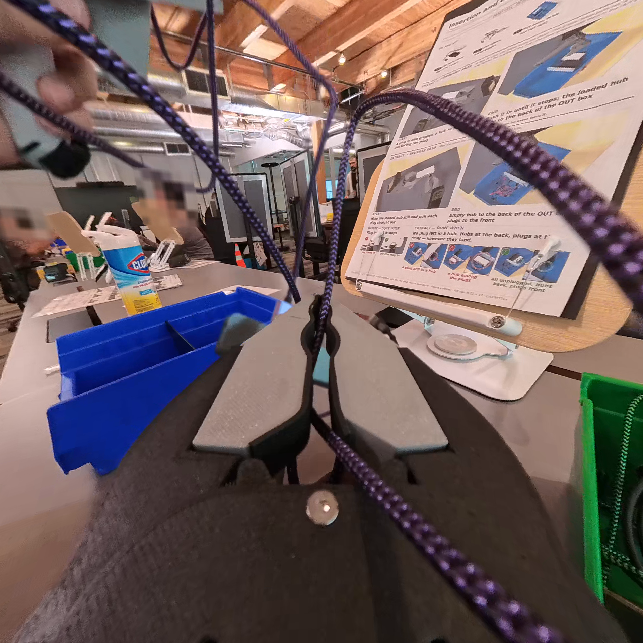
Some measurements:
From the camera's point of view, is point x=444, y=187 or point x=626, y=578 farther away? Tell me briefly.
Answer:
That's point x=444, y=187.
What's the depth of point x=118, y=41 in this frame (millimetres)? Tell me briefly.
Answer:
Roughly 148 mm from the viewpoint.
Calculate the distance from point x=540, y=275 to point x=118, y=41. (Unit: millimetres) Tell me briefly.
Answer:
Best guess: 353 mm.
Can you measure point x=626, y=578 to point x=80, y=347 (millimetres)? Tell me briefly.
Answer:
approx 605 mm
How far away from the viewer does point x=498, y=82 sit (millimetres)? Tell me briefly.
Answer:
Close to 329 mm.
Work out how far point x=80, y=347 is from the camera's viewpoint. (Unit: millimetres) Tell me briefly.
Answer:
Around 397 mm.
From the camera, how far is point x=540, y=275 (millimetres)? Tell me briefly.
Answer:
Its depth is about 254 mm.
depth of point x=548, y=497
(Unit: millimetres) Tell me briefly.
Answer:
It's about 222 mm away.
